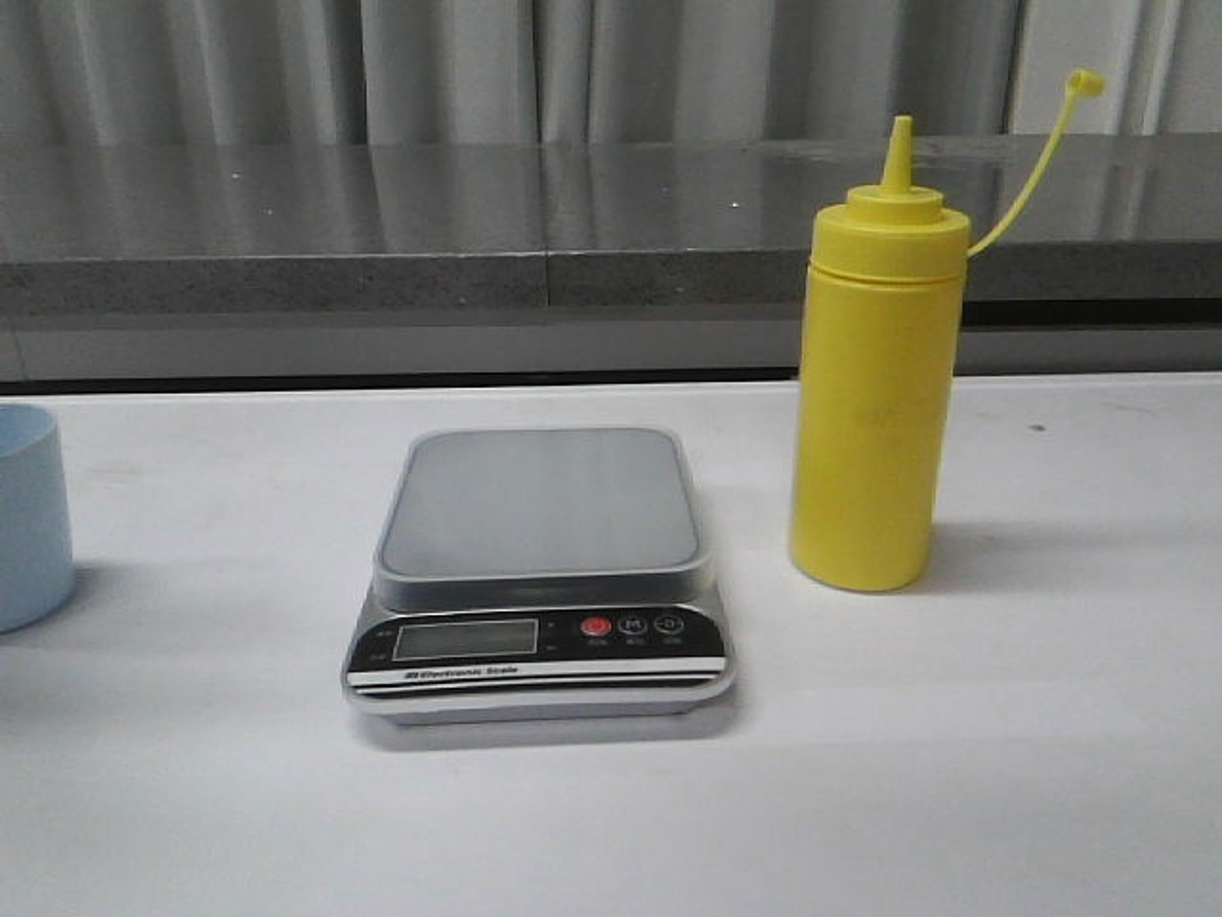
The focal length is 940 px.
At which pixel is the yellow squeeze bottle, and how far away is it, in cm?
(888, 268), 36.8 cm
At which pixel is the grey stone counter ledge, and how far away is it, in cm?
(1119, 224), 121.8 cm
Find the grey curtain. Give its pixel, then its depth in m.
(75, 73), 1.263 m
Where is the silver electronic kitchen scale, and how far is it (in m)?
(543, 602), 0.378 m
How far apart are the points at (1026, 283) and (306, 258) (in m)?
0.484
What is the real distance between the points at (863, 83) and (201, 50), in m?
0.874
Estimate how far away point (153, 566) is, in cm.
45.2
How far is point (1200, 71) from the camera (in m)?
1.175
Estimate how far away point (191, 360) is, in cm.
67.1
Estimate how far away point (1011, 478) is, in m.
0.521
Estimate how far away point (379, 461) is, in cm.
55.4
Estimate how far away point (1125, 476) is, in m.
0.518
